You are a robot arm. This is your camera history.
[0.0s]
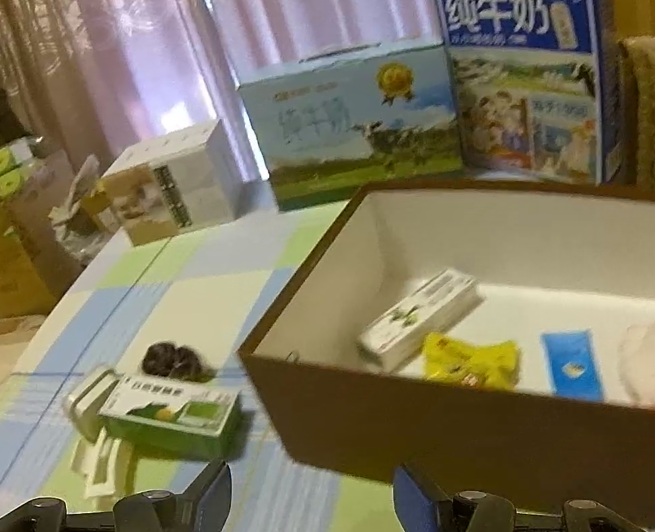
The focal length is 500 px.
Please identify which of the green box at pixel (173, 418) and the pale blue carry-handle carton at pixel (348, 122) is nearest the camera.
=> green box
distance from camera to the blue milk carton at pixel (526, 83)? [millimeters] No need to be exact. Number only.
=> 597
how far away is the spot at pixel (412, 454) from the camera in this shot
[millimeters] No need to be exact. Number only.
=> 301
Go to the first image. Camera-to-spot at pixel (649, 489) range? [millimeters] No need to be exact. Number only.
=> 229
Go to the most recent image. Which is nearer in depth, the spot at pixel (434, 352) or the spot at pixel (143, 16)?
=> spot at pixel (434, 352)
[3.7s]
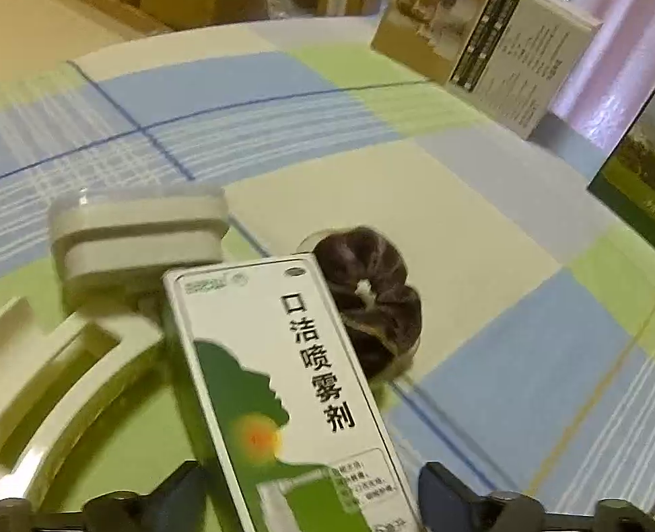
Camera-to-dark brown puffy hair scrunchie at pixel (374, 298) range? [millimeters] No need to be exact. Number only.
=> 189
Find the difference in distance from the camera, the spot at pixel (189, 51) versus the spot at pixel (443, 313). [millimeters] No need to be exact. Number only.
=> 131
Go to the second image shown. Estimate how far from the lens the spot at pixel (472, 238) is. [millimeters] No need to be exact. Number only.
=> 298
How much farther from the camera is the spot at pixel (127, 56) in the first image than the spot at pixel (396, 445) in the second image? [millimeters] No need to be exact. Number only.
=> 1424
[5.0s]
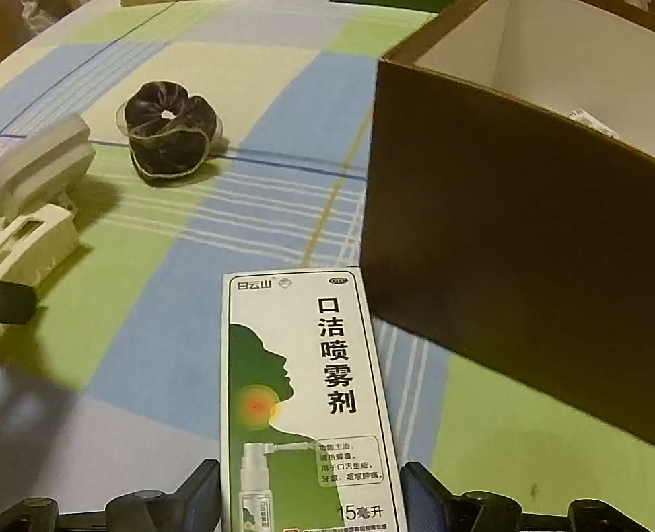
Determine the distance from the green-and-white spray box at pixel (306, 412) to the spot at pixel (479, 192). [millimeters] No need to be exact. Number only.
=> 87
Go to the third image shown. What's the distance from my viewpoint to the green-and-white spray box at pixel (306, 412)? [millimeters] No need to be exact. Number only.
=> 141
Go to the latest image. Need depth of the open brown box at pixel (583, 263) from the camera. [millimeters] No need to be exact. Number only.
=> 150
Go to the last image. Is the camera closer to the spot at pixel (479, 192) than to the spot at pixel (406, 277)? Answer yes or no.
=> yes
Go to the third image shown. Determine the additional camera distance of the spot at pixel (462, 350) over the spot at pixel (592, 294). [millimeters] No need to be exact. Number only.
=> 54
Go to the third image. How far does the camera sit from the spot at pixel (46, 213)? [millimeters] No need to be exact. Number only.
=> 232
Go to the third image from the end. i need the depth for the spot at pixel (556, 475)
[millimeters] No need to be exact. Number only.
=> 256
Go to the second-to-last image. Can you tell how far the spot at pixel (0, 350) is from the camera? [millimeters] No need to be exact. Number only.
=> 133
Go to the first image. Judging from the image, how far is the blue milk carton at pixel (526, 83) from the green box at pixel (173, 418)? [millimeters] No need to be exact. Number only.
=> 575
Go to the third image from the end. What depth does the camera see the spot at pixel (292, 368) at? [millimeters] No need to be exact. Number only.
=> 297
